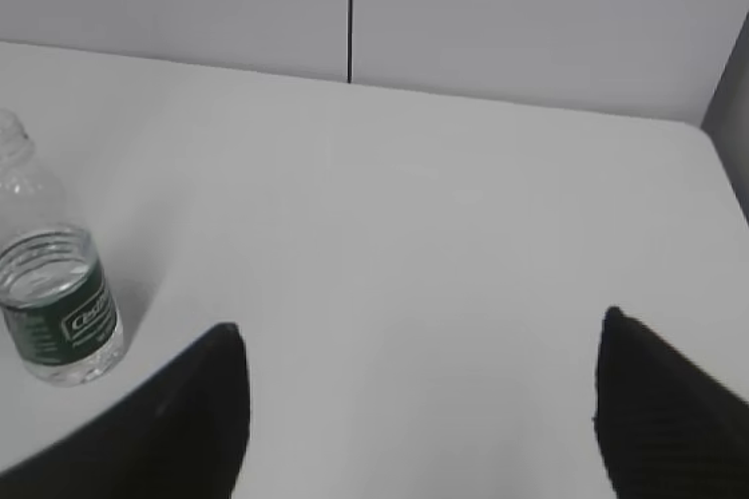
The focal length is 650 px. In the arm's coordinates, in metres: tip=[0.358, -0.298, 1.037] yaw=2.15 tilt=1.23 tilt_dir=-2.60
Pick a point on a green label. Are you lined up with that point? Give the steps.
Green label: pixel (58, 333)
Going straight down, the gripper lands: below the image
Error right in the image ≈ -0.178 m
Error up in the image ≈ 0.158 m
Image right, in the arm's axes = (cos(yaw), sin(yaw)) = (cos(2.15), sin(2.15)) = (-0.547, 0.837)
Image up, in the arm's axes = (-sin(yaw), cos(yaw)) = (-0.837, -0.547)
Move = error right × image right + error up × image up = -0.178 × (-0.547, 0.837) + 0.158 × (-0.837, -0.547) = (-0.035, -0.235) m
Goal = tip + move = (0.358, -0.298) + (-0.035, -0.235) = (0.323, -0.533) m
Distance to move = √((-0.035)² + (-0.235)²) = 0.238 m
Lined up (within 0.02 m)? 0.238 ≥ 0.02, so no
